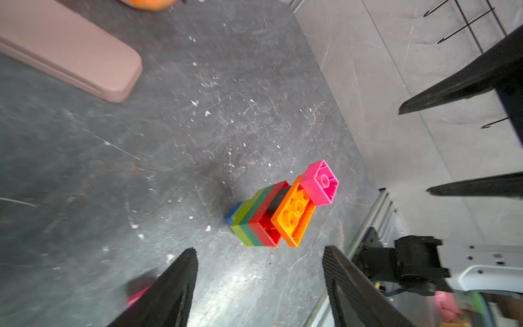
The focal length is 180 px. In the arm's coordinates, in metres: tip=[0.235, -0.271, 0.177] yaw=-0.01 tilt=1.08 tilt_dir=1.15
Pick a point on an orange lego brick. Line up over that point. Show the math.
Orange lego brick: at (291, 217)
Going straight down, the gripper lands at: (176, 258)
Error right in the picture ≈ 0.065 m
Error up in the picture ≈ 0.032 m
Picture right, in the arm's axes = (cos(yaw), sin(yaw)) = (cos(-0.01), sin(-0.01)) = (1.000, -0.010)
Picture up, in the arm's axes = (-sin(yaw), cos(yaw)) = (0.010, 1.000)
Move = error right × picture right + error up × picture up = 0.065 × (1.000, -0.010) + 0.032 × (0.010, 1.000) = (0.065, 0.031) m
New position = tip + move = (0.235, -0.271) + (0.065, 0.031) = (0.300, -0.240) m
Length of the move = √(0.065² + 0.031²) = 0.072 m
Lined up before moving (within 0.02 m)? 0.072 ≥ 0.02, so no
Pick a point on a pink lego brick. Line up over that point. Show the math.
Pink lego brick: at (320, 183)
Going straight down, the gripper lands at: (176, 258)
Error right in the picture ≈ 0.085 m
Error up in the picture ≈ 0.062 m
Picture right, in the arm's axes = (cos(yaw), sin(yaw)) = (cos(-0.01), sin(-0.01)) = (1.000, -0.010)
Picture up, in the arm's axes = (-sin(yaw), cos(yaw)) = (0.010, 1.000)
Move = error right × picture right + error up × picture up = 0.085 × (1.000, -0.010) + 0.062 × (0.010, 1.000) = (0.086, 0.061) m
New position = tip + move = (0.235, -0.271) + (0.086, 0.061) = (0.321, -0.210) m
Length of the move = √(0.086² + 0.061²) = 0.105 m
Lined up before moving (within 0.02 m)? 0.105 ≥ 0.02, so no
